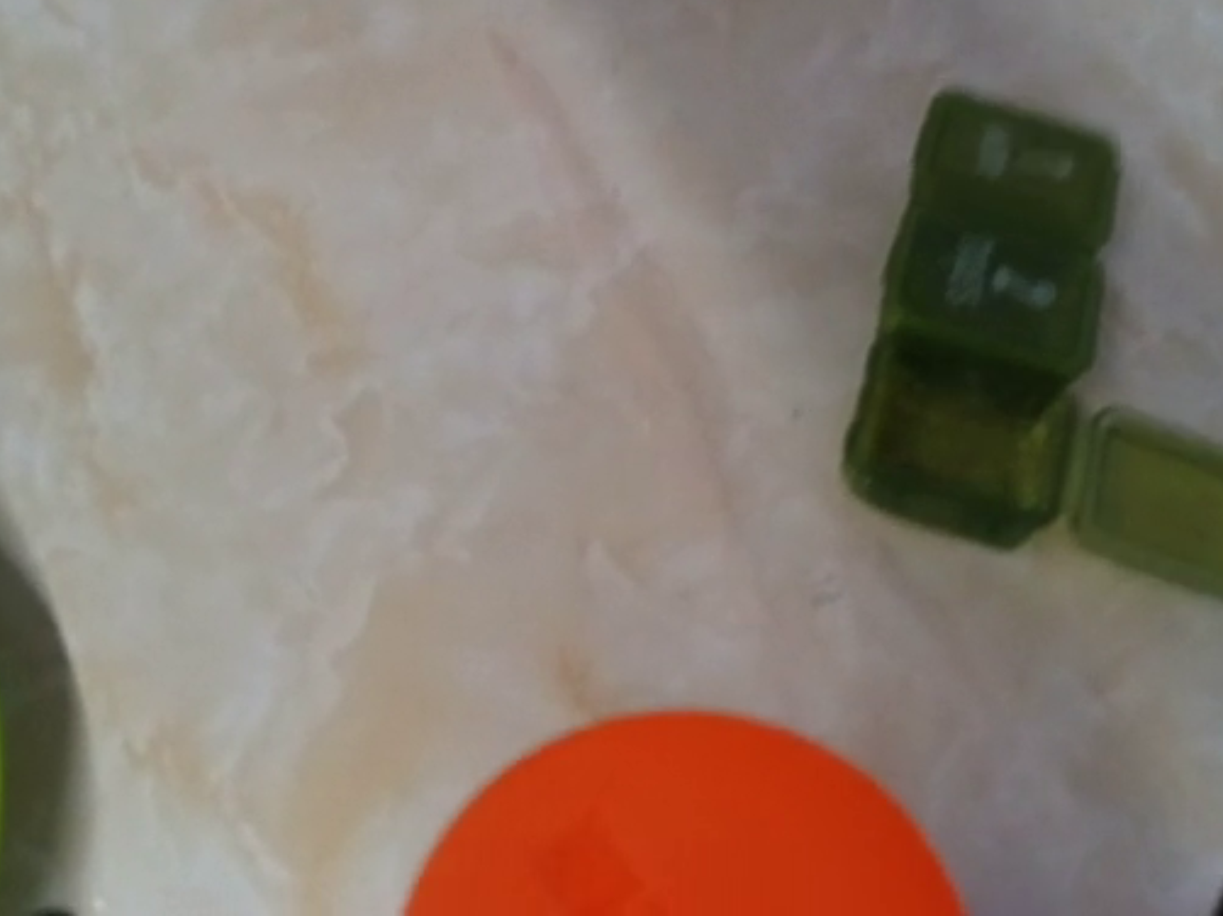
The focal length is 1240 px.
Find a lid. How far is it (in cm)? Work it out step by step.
Pixel: (666, 812)
Edge pixels: (461, 814), (905, 814)
Span in the image = 905 − 461 = 444 px
Actual span ≈ 3.9 cm
Distance from the camera = focal length × actual span / span in the image = 1240 × 3.9 / 444 = 10.9 cm
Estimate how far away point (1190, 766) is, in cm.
21.0
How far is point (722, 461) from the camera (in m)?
0.235
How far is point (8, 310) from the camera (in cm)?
24.2
